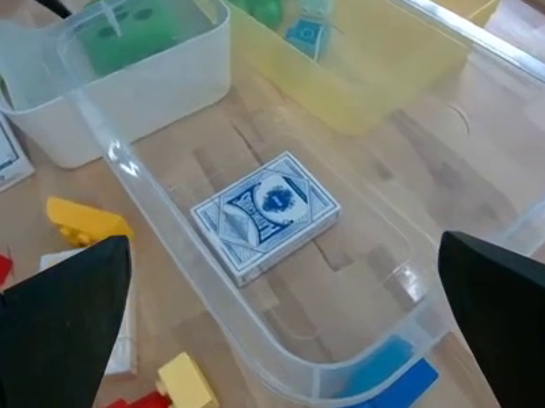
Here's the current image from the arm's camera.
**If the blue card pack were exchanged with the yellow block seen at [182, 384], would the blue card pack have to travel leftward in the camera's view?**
Yes

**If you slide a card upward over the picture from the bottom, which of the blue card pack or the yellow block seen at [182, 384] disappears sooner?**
The yellow block

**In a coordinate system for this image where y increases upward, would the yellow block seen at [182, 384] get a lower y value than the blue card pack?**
Yes

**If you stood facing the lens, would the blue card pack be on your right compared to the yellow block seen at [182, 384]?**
No

